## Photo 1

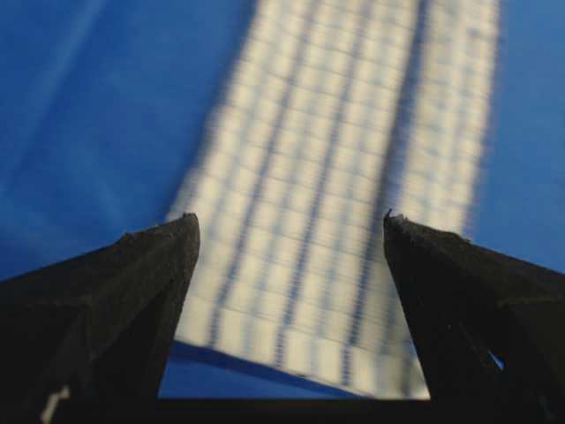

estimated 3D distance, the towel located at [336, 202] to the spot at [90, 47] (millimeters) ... 148
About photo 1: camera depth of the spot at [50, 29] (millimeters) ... 288
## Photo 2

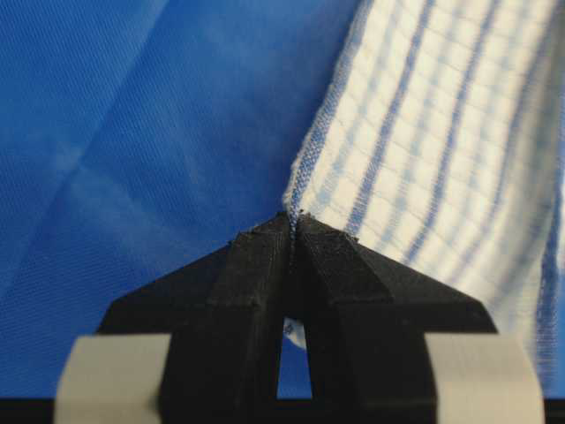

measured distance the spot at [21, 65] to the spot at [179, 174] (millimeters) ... 79
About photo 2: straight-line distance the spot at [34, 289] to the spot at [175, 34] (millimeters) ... 119
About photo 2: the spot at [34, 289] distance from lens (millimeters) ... 214
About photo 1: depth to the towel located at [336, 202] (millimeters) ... 260
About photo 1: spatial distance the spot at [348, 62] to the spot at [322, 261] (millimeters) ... 111
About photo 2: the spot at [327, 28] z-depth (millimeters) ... 244
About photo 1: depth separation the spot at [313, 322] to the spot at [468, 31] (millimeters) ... 74
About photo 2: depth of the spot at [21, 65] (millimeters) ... 229
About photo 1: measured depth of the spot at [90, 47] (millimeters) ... 286
